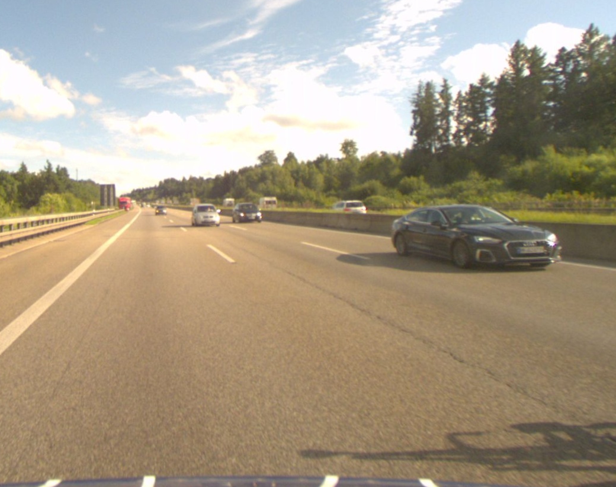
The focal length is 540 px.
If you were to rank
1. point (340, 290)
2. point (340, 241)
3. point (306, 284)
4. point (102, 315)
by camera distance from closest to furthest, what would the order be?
1. point (102, 315)
2. point (340, 290)
3. point (306, 284)
4. point (340, 241)

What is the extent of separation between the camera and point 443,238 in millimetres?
14190

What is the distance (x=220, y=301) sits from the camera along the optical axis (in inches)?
364

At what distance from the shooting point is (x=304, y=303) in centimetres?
921

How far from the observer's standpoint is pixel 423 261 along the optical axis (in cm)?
1462

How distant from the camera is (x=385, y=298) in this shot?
9.94 meters

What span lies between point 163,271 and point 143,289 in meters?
2.65

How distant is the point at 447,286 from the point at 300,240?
11671 mm

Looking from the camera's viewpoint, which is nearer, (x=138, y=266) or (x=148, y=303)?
(x=148, y=303)

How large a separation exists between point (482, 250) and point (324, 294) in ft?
17.5

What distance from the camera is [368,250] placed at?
716 inches

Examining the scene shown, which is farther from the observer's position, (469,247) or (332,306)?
(469,247)

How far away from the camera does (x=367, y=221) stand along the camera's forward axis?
28.3 m

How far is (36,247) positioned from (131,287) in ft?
37.3

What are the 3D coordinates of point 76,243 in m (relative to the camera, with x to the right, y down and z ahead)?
(-9.95, 0.10, 21.78)

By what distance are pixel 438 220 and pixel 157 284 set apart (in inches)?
335

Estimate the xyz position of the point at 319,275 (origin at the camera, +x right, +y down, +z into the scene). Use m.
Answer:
(0.12, 0.70, 12.59)

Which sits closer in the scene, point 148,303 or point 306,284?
point 148,303

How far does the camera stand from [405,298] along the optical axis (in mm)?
9870

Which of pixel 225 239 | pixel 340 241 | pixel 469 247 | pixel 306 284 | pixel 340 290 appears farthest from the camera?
pixel 225 239

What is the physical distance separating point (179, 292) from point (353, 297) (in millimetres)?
3063

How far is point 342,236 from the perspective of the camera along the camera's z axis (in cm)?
2432

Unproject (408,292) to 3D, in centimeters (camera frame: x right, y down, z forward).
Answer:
(158, 84, 1042)
